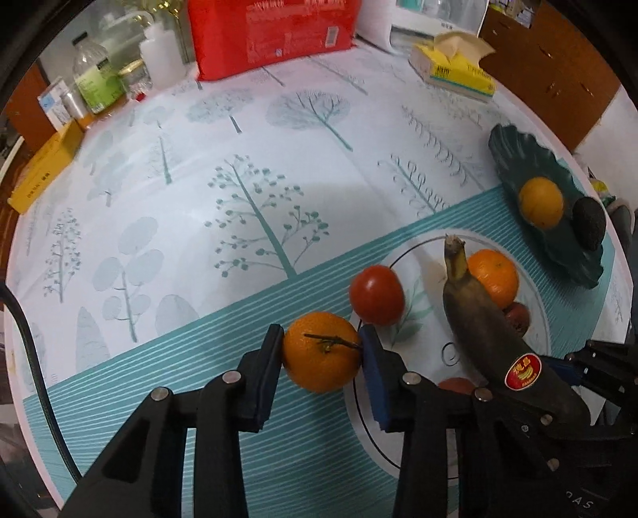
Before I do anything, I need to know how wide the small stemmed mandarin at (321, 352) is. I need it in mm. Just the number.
35
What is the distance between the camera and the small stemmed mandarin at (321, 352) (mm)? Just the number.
100
